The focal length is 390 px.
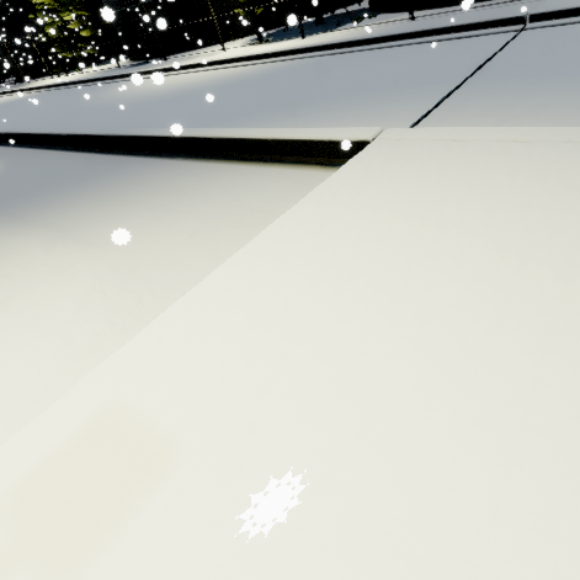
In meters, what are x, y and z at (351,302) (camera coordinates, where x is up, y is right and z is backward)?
(-0.08, 0.42, -2.63)

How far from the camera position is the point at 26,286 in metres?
4.54

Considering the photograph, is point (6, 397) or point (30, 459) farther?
point (6, 397)

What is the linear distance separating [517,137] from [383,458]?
11.9 feet

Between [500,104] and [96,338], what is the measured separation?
597 centimetres

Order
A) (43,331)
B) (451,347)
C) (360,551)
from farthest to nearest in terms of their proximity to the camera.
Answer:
(43,331) → (451,347) → (360,551)

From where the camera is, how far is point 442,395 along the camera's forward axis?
76.3 inches

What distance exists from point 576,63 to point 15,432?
341 inches

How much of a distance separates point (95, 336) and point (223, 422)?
1.96 metres

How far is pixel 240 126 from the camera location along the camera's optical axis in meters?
7.97

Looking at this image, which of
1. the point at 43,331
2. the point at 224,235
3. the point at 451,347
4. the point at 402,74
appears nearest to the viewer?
the point at 451,347

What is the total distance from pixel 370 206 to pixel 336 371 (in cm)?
185

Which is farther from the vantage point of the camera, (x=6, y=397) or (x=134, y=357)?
(x=6, y=397)

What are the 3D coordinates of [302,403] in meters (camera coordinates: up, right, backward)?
(-0.60, 0.08, -2.14)

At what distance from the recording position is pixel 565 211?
8.94 feet

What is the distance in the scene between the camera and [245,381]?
2.39 metres

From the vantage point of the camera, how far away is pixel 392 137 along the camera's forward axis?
4667mm

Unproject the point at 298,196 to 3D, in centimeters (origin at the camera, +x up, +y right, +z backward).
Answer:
(126, 13, -521)

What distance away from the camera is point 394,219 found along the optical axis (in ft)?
10.7

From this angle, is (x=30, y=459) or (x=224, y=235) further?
(x=224, y=235)

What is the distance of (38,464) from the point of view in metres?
2.37

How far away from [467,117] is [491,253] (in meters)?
3.65

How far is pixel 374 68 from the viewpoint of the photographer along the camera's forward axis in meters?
9.18
